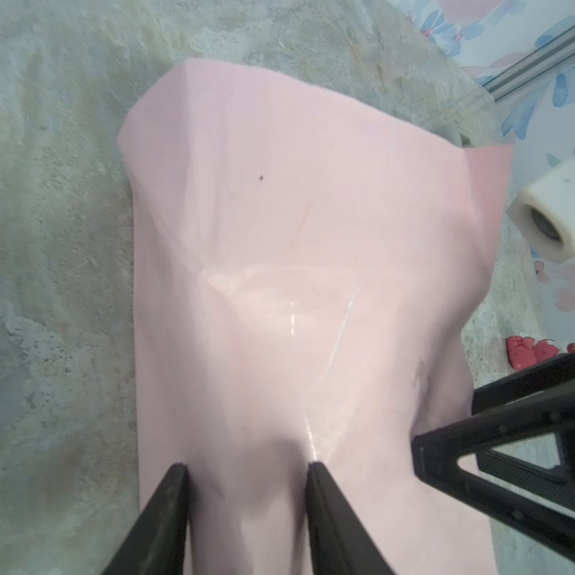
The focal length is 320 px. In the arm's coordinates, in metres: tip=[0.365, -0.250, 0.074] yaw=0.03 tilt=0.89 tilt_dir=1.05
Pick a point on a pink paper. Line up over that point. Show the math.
Pink paper: at (295, 249)
Where the gripper would land: (248, 481)
Gap right in the picture ≈ 0.005 m
Gap up in the picture ≈ 0.061 m
Picture right, in the arm's axes = (cos(yaw), sin(yaw)) = (cos(0.03), sin(0.03)) = (1.000, 0.030)
Picture up, in the arm's axes = (-sin(yaw), cos(yaw)) = (-0.030, 1.000)
Move = gap right × picture right + gap up × picture up = 0.005 × (1.000, 0.030) + 0.061 × (-0.030, 1.000) = (0.003, 0.061) m
New position = tip + move = (0.365, -0.250) + (0.003, 0.061) = (0.368, -0.189) m
Length of the move = √(0.003² + 0.061²) = 0.061 m
Lined up before moving (within 0.02 m)? 0.061 ≥ 0.02, so no
